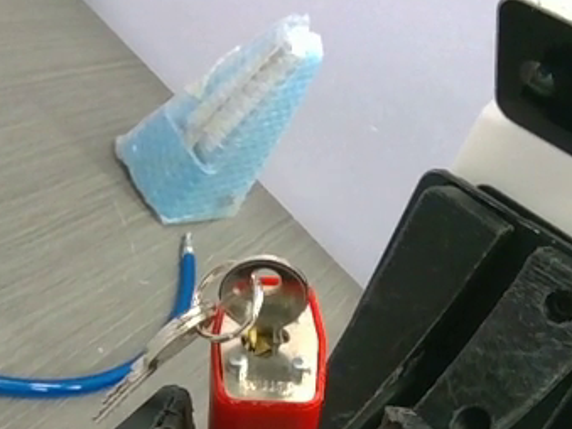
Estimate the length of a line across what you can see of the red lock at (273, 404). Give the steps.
Actual span ≈ 1.8 cm
Edges: (209, 402), (319, 406)
Span in pixels = sqrt((319 - 209)^2 + (406 - 402)^2) = 110 px
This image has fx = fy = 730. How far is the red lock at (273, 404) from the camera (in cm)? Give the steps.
Depth = focal length * actual span / span in pixels = 730 * 1.8 / 110 = 11.9 cm
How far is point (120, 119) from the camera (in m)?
0.77
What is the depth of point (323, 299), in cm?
80.2
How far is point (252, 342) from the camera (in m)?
0.12
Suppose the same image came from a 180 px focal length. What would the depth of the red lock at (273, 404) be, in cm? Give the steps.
Depth = focal length * actual span / span in pixels = 180 * 1.8 / 110 = 2.9 cm
